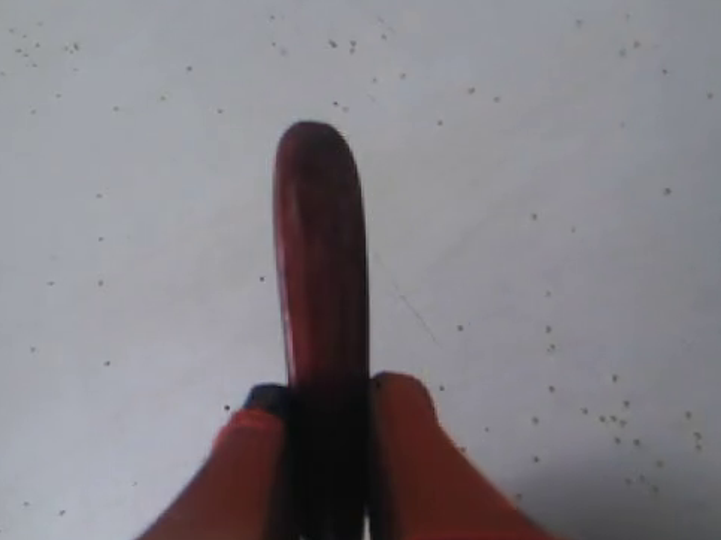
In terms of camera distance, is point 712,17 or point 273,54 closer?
point 712,17

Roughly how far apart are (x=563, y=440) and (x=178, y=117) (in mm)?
170

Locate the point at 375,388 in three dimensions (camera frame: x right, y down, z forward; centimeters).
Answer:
(0.2, 1.8, 11.4)

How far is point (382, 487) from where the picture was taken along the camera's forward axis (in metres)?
0.10

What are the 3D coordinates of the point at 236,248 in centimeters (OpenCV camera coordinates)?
(-4.3, -0.7, 25.1)

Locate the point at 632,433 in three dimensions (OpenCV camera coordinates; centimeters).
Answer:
(7.1, 4.3, 20.0)

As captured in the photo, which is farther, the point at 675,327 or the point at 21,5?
the point at 21,5

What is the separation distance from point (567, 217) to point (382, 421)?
126 mm

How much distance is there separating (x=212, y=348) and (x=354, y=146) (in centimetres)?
8.4

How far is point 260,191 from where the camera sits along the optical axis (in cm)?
25.0

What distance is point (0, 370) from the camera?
28.9 cm

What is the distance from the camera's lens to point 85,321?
0.899 feet

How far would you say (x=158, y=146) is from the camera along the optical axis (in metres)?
0.27

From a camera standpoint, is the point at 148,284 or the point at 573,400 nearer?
the point at 573,400

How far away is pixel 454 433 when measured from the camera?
0.22m

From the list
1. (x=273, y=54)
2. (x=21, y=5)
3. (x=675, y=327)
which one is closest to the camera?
(x=675, y=327)

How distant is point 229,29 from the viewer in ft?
0.85

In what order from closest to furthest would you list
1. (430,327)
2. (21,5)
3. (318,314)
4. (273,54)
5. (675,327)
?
(318,314), (675,327), (430,327), (273,54), (21,5)

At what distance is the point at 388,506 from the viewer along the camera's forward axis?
9.1cm

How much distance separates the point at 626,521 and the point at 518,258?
74mm

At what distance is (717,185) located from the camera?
19.7 centimetres
